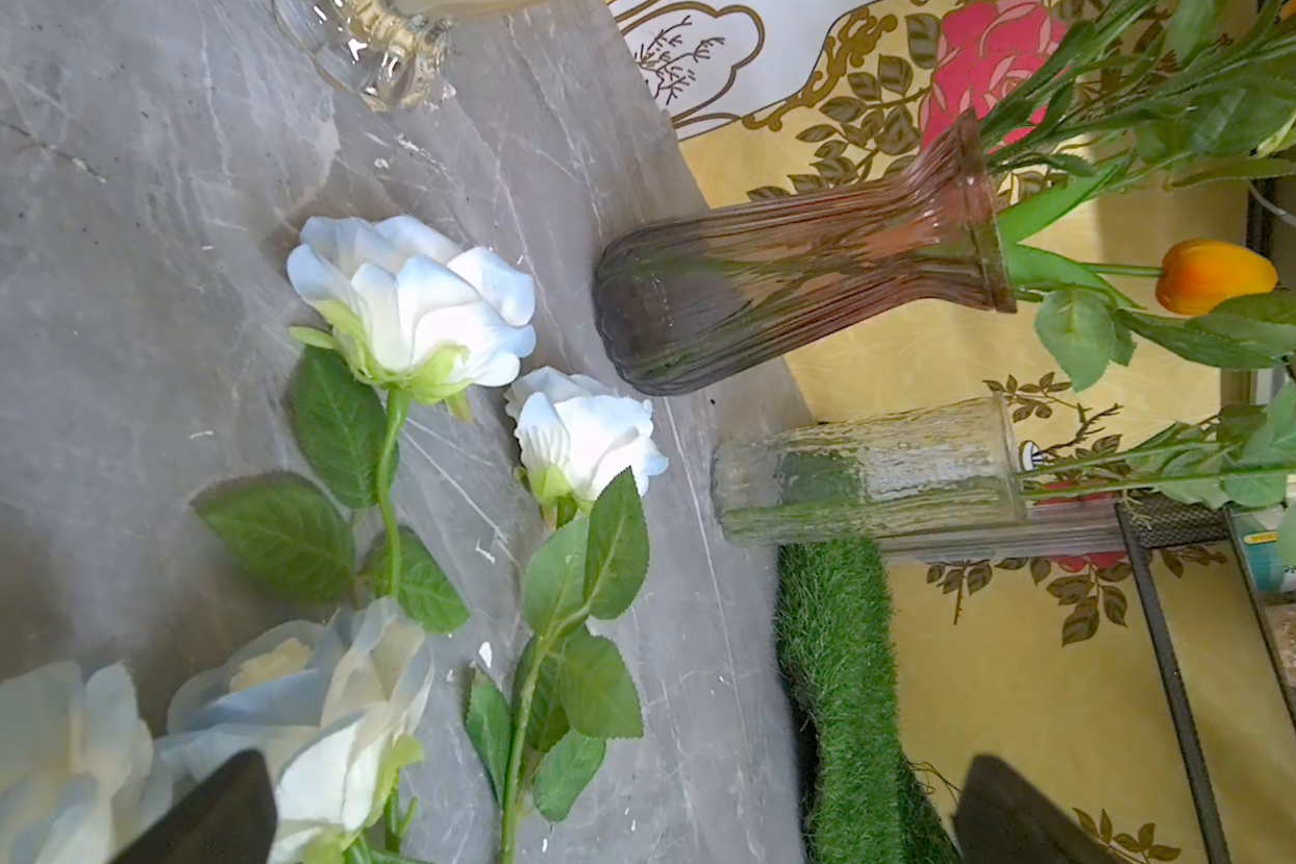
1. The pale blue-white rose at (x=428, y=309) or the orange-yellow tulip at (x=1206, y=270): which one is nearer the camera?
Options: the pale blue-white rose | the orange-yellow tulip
the pale blue-white rose
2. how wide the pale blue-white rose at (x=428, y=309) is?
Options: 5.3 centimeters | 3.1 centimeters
5.3 centimeters
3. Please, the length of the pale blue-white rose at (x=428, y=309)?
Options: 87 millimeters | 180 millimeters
87 millimeters
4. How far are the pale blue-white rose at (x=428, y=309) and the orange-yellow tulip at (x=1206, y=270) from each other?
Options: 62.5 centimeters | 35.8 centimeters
35.8 centimeters
